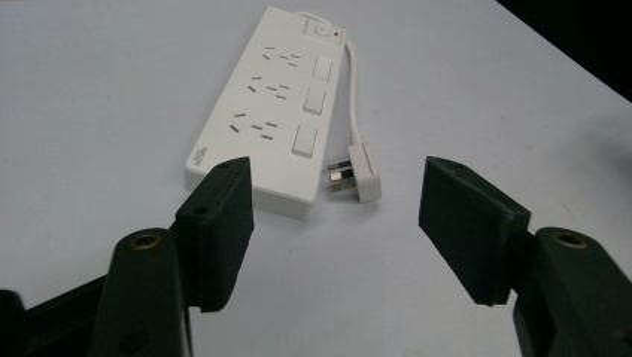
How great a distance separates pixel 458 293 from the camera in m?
0.220

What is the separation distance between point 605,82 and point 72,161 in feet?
2.203

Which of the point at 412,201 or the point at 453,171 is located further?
the point at 412,201

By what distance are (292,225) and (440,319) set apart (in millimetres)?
114

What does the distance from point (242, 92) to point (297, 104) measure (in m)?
0.043

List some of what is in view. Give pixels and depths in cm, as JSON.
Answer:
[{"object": "plug", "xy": [355, 174], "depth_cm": 22.0}]

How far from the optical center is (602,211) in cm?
30.4

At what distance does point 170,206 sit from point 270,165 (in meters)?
0.069

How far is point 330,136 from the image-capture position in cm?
27.2

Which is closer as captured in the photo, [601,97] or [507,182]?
[507,182]

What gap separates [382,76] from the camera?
339 mm

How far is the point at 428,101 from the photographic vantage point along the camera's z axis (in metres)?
0.335

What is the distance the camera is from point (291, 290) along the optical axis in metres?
0.196

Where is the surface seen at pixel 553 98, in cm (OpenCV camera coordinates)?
(29.9, -10.1, 40.5)

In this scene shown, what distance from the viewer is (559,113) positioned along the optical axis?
15.27 inches

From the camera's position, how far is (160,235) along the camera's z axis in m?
0.072

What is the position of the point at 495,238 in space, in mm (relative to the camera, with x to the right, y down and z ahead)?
(42, 14, 75)

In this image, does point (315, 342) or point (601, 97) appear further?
point (601, 97)
